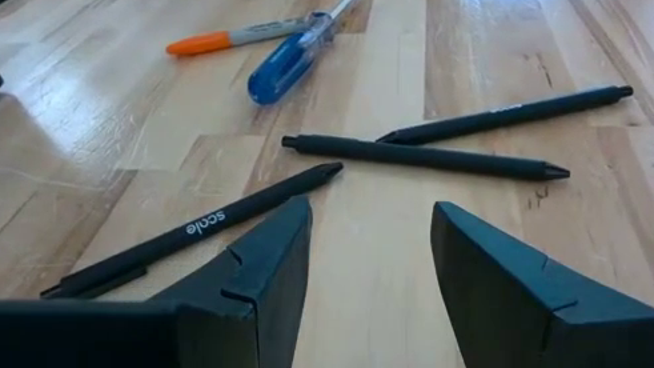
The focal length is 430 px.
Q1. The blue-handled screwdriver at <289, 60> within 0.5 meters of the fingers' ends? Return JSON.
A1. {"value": true}

